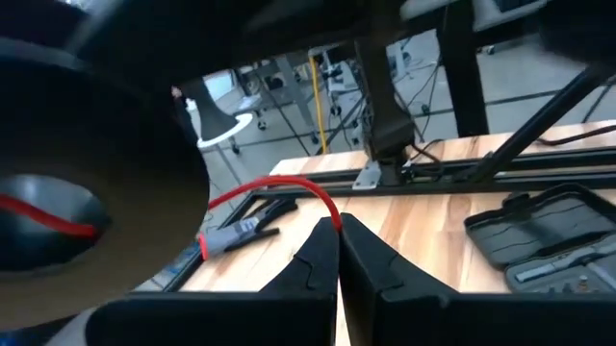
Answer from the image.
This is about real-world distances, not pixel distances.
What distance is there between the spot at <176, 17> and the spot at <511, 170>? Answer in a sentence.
Going straight from the spot at <176, 17> to the spot at <511, 170> covers 564 mm.
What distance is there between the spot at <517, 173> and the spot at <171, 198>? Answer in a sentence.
Going straight from the spot at <517, 173> to the spot at <171, 198> covers 551 mm.
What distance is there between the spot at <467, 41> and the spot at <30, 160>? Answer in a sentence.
Going straight from the spot at <467, 41> to the spot at <30, 160> covers 899 mm.
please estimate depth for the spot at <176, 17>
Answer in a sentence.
In camera coordinates, the spot at <176, 17> has a depth of 61 mm.
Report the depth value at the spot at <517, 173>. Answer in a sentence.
The photo places the spot at <517, 173> at a depth of 490 mm.
